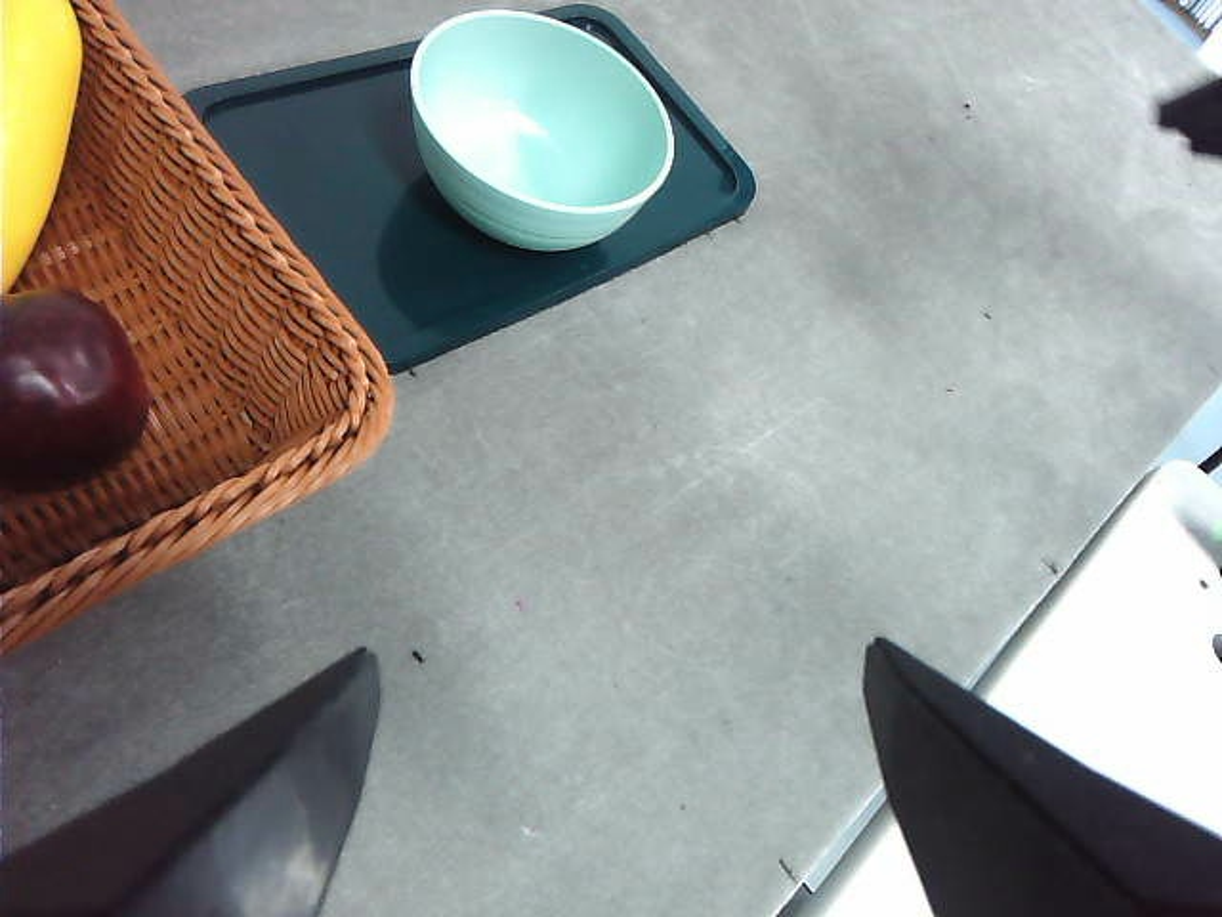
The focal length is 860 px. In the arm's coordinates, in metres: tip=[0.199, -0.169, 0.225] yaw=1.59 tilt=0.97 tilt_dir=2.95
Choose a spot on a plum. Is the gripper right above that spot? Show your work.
Plum: pixel (62, 388)
Spot straight below the gripper: (450, 877)
Gap right in the picture ≈ -0.134 m
Gap up in the picture ≈ 0.114 m
Picture right, in the arm's axes = (cos(yaw), sin(yaw)) = (cos(1.59), sin(1.59)) = (-0.019, 1.000)
Picture up, in the arm's axes = (-sin(yaw), cos(yaw)) = (-1.000, -0.019)
Move = gap right * picture right + gap up * picture up = -0.134 * (-0.019, 1.000) + 0.114 * (-1.000, -0.019) = (-0.111, -0.136) m
New position = tip + move = (0.199, -0.169) + (-0.111, -0.136) = (0.088, -0.305) m
Length of the move = sqrt((-0.111)^2 + (-0.136)^2) = 0.176 m
Lined up (within 0.02 m)? 0.176 >= 0.02, so no
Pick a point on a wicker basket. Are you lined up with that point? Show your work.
Wicker basket: pixel (247, 363)
Spot straight below the gripper: (450, 877)
Gap right in the picture ≈ -0.097 m
Gap up in the picture ≈ 0.164 m
Picture right, in the arm's axes = (cos(yaw), sin(yaw)) = (cos(1.59), sin(1.59)) = (-0.019, 1.000)
Picture up, in the arm's axes = (-sin(yaw), cos(yaw)) = (-1.000, -0.019)
Move = gap right * picture right + gap up * picture up = -0.097 * (-0.019, 1.000) + 0.164 * (-1.000, -0.019) = (-0.162, -0.100) m
New position = tip + move = (0.199, -0.169) + (-0.162, -0.100) = (0.037, -0.269) m
Length of the move = sqrt((-0.162)^2 + (-0.100)^2) = 0.190 m
Lined up (within 0.02 m)? 0.190 >= 0.02, so no
